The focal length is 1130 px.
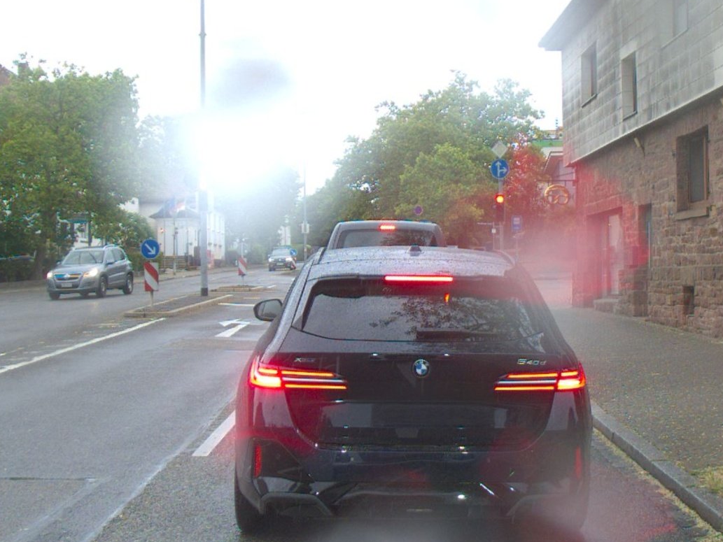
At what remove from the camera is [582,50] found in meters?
25.0

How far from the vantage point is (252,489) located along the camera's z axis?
17.4 feet

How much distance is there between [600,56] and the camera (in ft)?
76.3

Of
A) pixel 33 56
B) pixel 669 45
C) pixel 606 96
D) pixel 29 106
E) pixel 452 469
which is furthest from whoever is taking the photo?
pixel 29 106

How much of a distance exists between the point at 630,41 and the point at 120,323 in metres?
11.0

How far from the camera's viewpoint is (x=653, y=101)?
63.7 feet

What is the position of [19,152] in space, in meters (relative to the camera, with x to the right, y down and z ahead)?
(-16.08, -5.35, 54.03)

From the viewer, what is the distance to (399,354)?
208 inches

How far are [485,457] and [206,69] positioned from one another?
28072mm

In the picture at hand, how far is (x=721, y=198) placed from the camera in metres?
16.7

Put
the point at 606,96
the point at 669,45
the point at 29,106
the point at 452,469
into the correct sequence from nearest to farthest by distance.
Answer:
the point at 452,469
the point at 669,45
the point at 606,96
the point at 29,106

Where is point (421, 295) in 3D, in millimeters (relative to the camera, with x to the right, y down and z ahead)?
(283, 111, 5318)

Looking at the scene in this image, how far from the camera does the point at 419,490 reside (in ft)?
17.2

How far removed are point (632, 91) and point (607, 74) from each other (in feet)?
4.85

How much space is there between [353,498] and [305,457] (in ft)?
0.99

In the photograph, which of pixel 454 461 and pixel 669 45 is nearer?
pixel 454 461

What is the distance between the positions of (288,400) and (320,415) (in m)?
0.16

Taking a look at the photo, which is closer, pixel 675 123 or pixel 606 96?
pixel 675 123

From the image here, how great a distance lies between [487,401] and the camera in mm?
5300

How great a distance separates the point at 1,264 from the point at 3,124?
22.9 feet

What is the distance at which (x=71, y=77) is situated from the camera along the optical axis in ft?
186

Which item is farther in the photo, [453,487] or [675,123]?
[675,123]

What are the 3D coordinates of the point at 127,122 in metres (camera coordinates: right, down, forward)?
(-12.42, -7.55, 60.82)
